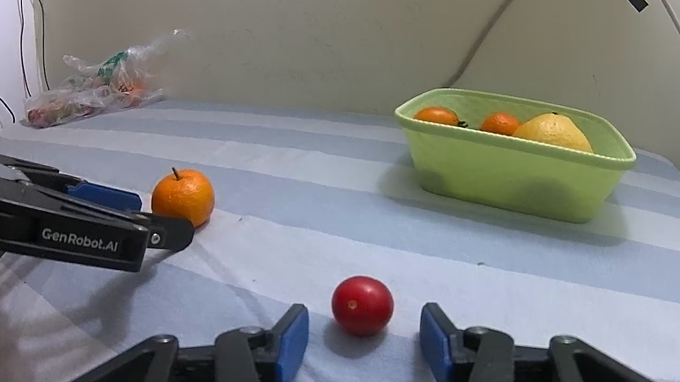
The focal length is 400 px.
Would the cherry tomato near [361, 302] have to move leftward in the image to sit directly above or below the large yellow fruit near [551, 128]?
No.
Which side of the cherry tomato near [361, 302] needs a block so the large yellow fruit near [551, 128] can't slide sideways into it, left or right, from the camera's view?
Right.
